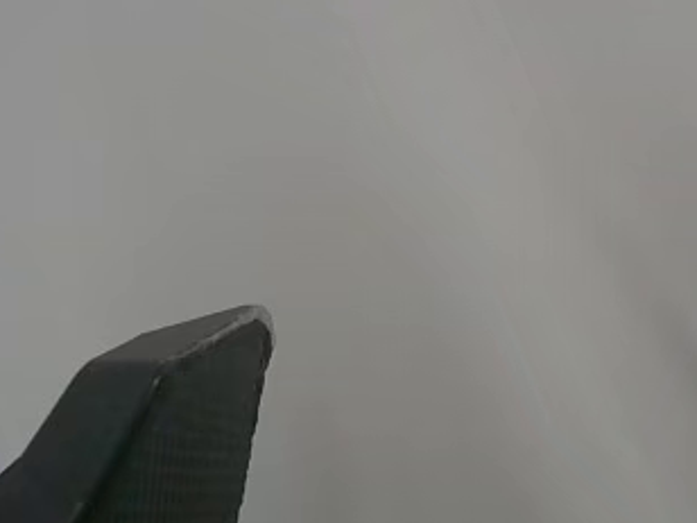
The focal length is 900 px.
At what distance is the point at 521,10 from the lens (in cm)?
20.7

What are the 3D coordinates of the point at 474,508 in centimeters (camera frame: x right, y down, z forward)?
(2.4, 4.6, 16.8)

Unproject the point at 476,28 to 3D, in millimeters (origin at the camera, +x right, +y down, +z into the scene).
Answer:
(30, -55, 210)

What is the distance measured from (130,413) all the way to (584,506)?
0.369 ft

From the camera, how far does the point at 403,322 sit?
18.8 cm

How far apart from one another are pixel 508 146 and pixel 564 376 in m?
0.054

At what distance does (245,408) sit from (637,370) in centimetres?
9.5

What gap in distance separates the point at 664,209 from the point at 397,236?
5.8 cm

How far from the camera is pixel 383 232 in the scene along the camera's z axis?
0.198m

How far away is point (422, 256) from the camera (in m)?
0.192

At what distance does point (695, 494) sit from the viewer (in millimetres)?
154

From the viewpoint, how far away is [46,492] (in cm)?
6.5

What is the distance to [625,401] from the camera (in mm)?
165

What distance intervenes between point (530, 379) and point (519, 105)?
2.47 inches

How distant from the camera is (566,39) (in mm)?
198

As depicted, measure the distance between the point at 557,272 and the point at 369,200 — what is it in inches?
1.85

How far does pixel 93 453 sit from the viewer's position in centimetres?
6.8

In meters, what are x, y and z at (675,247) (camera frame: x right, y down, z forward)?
(0.065, -0.003, 0.171)
